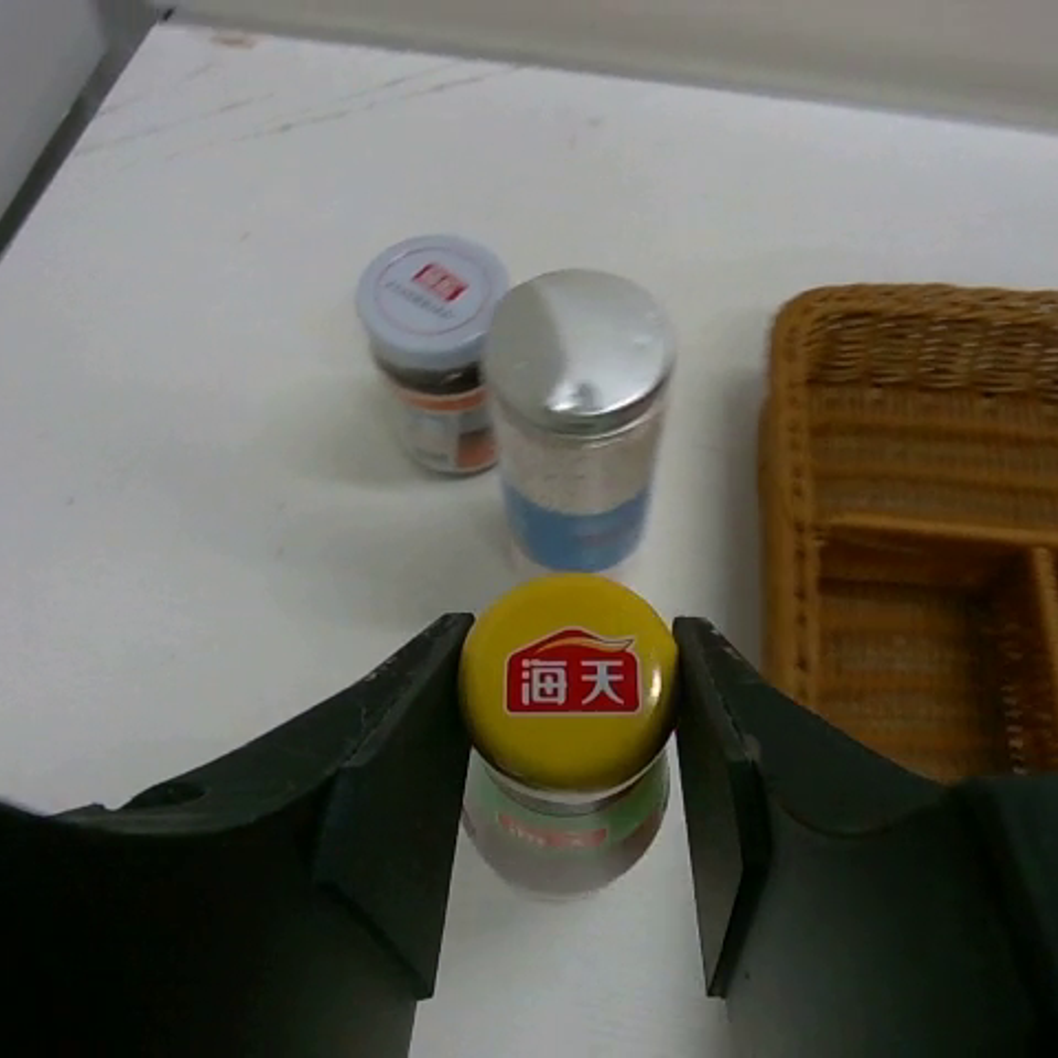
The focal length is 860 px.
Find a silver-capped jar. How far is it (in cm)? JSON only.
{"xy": [580, 347], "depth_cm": 26.1}
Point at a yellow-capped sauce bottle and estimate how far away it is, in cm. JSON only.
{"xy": [569, 660], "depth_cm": 12.5}
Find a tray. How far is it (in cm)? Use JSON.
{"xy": [1041, 505], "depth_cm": 40.5}
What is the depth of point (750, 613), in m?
0.39
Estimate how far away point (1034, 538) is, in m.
0.34
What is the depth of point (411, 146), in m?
0.52
